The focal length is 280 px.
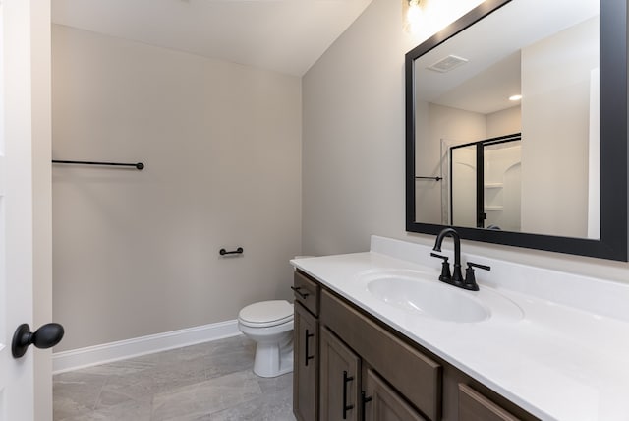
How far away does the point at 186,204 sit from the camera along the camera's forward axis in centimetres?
225

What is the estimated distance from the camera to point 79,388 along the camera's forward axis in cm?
175

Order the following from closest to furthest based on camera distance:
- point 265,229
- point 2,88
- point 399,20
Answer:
point 2,88, point 399,20, point 265,229

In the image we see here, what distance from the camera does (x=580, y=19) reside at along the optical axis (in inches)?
32.8

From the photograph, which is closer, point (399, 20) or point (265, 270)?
point (399, 20)

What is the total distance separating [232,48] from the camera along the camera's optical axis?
2.17 meters

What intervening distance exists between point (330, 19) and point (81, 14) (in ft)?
5.26

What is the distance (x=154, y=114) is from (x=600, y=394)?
2.60 metres

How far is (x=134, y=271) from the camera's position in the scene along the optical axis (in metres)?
2.10

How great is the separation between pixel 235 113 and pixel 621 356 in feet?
8.32

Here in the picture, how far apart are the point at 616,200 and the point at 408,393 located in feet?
2.54

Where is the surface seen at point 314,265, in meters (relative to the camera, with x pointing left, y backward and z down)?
(0.00, -1.34, 0.27)

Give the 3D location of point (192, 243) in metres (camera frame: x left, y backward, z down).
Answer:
(1.01, -2.28, 0.27)

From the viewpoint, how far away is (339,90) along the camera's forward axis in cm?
204

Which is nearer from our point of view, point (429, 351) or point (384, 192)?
point (429, 351)

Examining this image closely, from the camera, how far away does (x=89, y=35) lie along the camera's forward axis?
6.28ft

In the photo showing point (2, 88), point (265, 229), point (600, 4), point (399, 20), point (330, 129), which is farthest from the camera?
point (265, 229)

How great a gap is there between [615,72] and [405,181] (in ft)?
2.70

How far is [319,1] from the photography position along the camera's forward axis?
1714 millimetres

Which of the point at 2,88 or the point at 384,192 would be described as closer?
the point at 2,88

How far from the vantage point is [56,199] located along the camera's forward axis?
1858 millimetres

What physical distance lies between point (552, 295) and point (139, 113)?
2.59 metres

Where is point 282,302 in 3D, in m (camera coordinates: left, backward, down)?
(0.24, -2.10, 0.70)
